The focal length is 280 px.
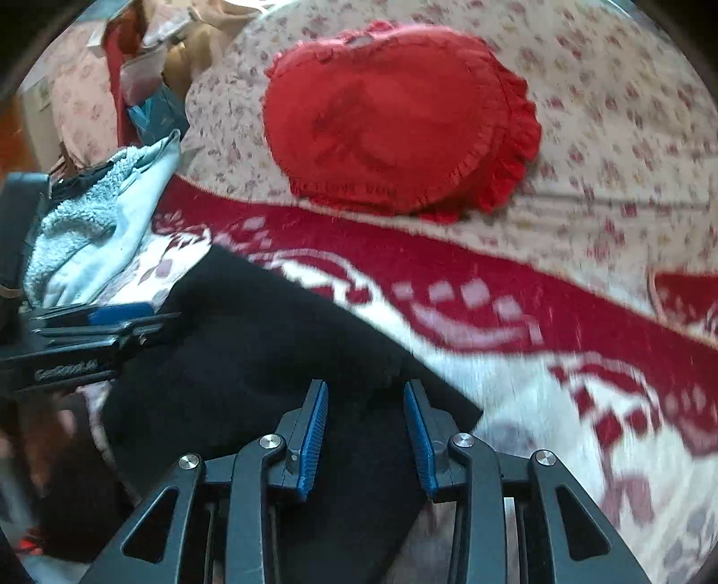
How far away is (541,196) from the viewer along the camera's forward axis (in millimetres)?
306

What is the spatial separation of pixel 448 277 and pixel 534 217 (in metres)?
0.24

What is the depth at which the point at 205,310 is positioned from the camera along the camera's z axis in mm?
171

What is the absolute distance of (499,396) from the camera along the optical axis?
0.474 feet

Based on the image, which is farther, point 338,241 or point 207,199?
point 207,199

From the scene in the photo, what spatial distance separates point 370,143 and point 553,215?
0.28 m

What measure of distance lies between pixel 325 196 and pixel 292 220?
0.360ft

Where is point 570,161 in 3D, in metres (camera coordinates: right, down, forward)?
(0.304, -0.228, 0.266)

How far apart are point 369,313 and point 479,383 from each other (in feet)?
0.31

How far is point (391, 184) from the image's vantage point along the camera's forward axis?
337 millimetres

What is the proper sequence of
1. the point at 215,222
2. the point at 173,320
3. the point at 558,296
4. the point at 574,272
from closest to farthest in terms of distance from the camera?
1. the point at 173,320
2. the point at 558,296
3. the point at 574,272
4. the point at 215,222

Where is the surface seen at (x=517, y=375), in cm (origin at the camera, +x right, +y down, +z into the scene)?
(9.8, 3.6, 15.2)

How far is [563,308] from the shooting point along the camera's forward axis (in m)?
0.18

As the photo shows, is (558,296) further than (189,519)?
Yes

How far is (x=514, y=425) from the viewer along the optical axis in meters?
0.13

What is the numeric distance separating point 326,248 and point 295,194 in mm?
273

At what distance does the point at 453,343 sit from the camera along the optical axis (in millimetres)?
178

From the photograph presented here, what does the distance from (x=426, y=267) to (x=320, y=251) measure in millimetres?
103

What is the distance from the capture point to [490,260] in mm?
235

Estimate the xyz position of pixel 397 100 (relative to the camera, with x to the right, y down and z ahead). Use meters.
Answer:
(0.044, -0.260, 0.255)

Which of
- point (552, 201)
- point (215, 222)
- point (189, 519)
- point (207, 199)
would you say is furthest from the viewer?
point (207, 199)

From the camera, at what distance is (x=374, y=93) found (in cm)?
25.8
